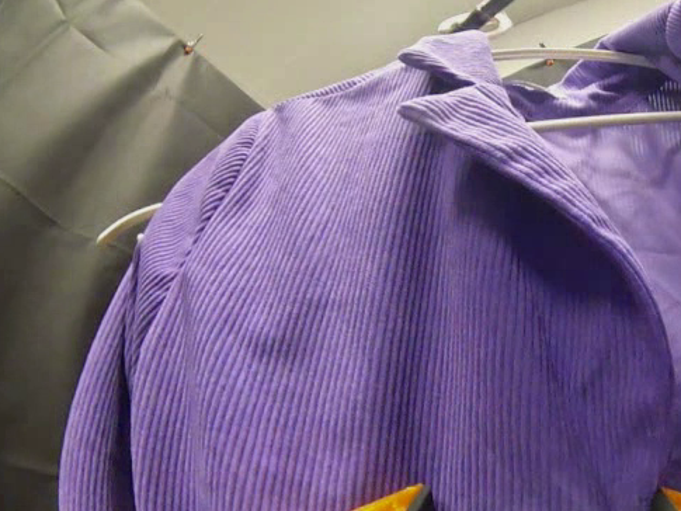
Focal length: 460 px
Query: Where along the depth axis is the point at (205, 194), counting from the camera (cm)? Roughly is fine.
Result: Roughly 24 centimeters.
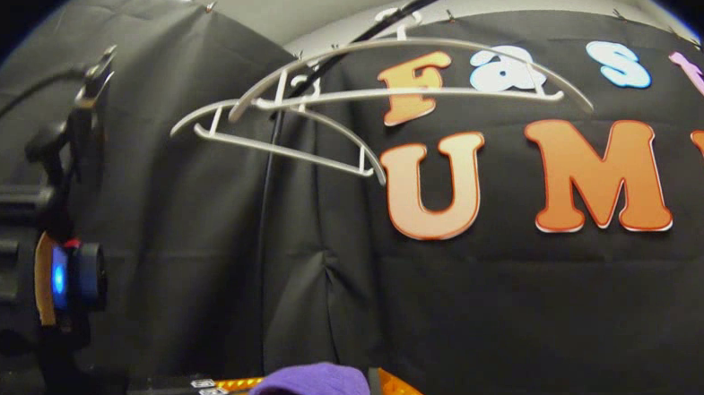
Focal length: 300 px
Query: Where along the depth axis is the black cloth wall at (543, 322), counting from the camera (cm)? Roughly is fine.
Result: Roughly 51 centimeters.
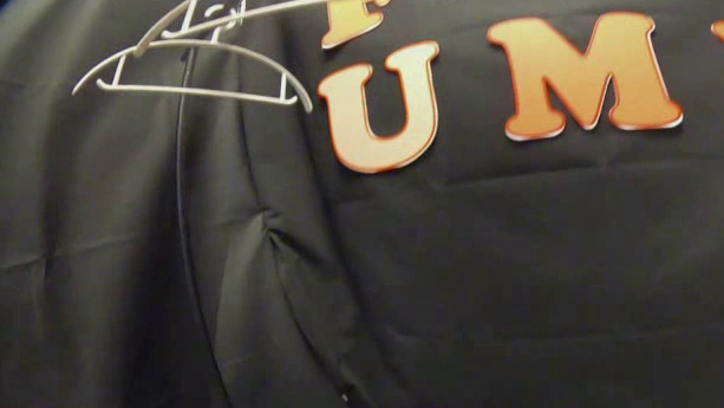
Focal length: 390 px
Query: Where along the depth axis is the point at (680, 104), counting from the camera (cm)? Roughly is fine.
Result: Roughly 30 centimeters.
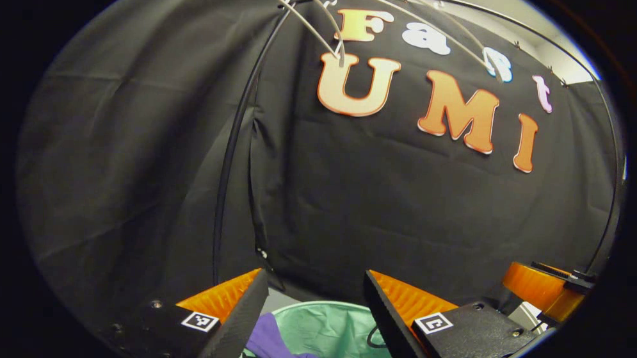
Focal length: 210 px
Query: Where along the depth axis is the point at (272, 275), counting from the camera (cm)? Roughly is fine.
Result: Roughly 86 centimeters.
